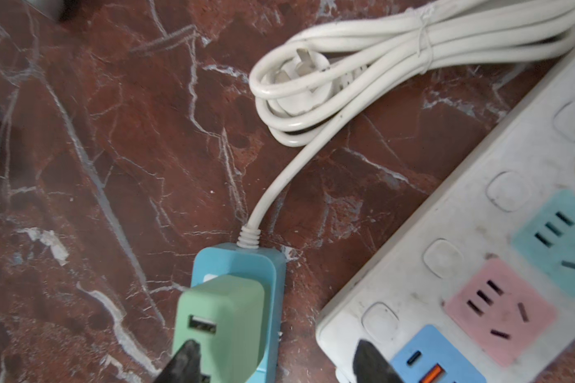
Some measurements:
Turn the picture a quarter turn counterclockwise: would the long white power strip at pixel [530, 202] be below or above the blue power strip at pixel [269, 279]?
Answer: above
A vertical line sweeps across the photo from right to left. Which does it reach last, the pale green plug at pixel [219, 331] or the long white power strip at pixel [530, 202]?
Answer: the pale green plug
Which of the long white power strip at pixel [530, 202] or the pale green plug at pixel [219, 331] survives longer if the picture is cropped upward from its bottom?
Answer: the long white power strip
